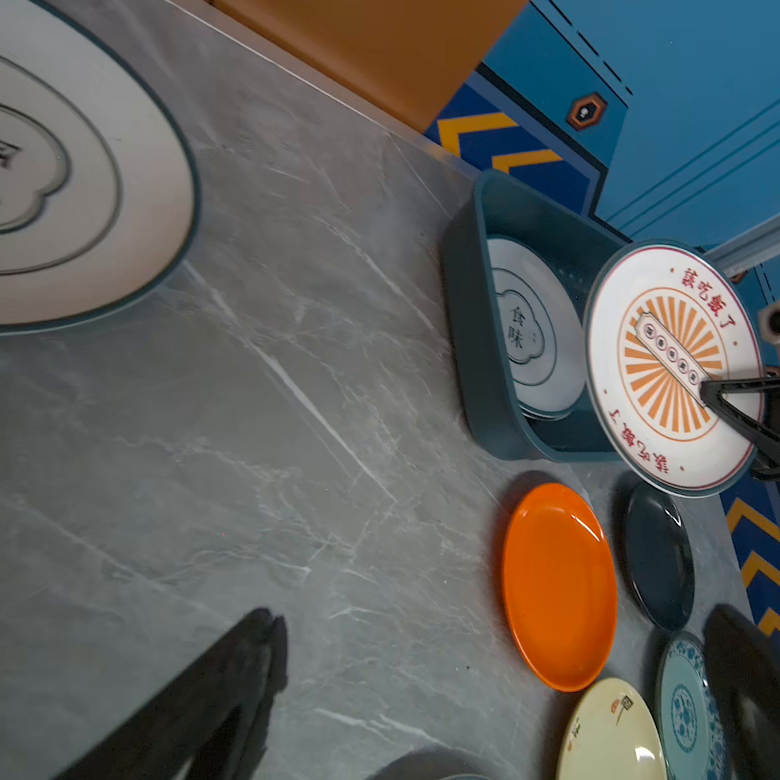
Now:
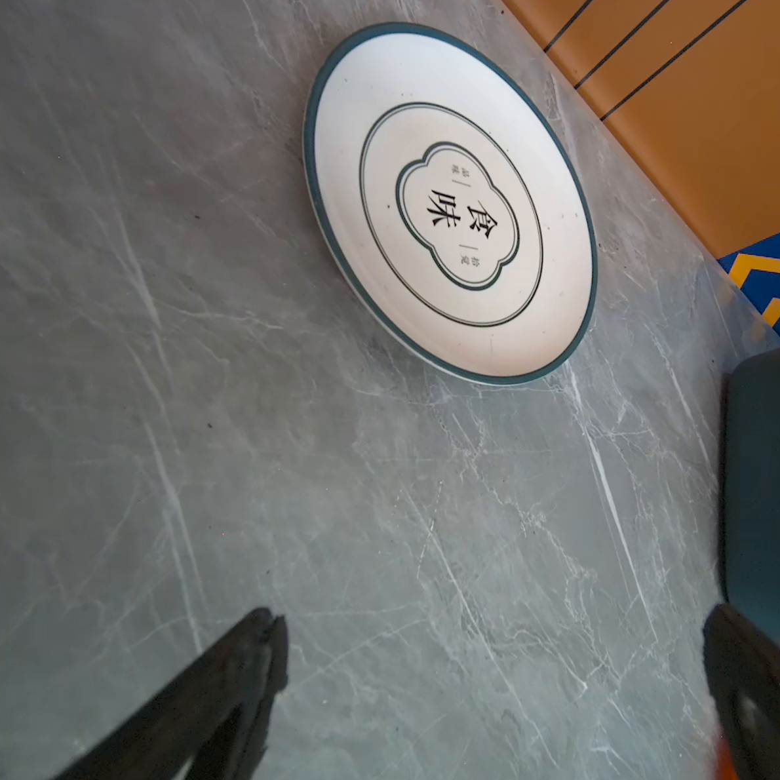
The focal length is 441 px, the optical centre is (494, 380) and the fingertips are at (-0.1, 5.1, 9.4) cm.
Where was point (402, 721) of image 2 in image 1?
[35, 693]
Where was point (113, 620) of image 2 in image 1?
out of view
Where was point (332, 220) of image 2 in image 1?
out of view
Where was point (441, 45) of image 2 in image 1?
out of view
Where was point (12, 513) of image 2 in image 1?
out of view
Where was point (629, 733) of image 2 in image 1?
[376, 587]
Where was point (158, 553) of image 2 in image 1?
out of view
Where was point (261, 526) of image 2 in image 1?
out of view
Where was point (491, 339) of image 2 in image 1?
[51, 281]
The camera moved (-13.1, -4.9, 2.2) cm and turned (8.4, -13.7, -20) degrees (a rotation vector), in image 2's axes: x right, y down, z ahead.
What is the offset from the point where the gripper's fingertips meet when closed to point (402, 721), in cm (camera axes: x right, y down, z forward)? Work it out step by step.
Same point in image 1: (35, 693)
Lens distortion: small
With the camera's turn undone = (35, 693) rotated by (-8.4, 13.7, 20) degrees = (115, 574)
Shift in x = 115 - 402 = -287 px
Pixels from centre = 115 - 494 = -379 px
Depth = (focal length · move right - pixels from centre · move ahead) / shift = (441 · (-13.1) - (-379) · 2.2) / (-287) = (-5777.1 - (-833.8)) / (-287) = -4943.3 / (-287) = 17.2 cm
Right of the camera ≈ -3.6 cm
Down from the camera ≈ 12.5 cm
Offset = (right, down, depth) - fingertips = (-3.6, 12.5, 17.2) - (-0.1, 5.1, 9.4) = (-3.5, 7.4, 7.8) cm
If I closed now, would that point be between the fingertips? no
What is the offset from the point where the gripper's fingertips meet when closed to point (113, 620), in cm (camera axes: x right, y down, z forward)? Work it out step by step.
Same point in image 1: out of view, so can't triangulate
Estimated depth ≈ 13.3 cm
Right of the camera ≈ -11.5 cm
Down from the camera ≈ 6.8 cm
Offset = (right, down, depth) - fingertips = (-11.5, 6.8, 13.3) - (-0.1, 5.1, 9.4) = (-11.4, 1.7, 3.9) cm
If I closed now, would that point be between the fingertips? no
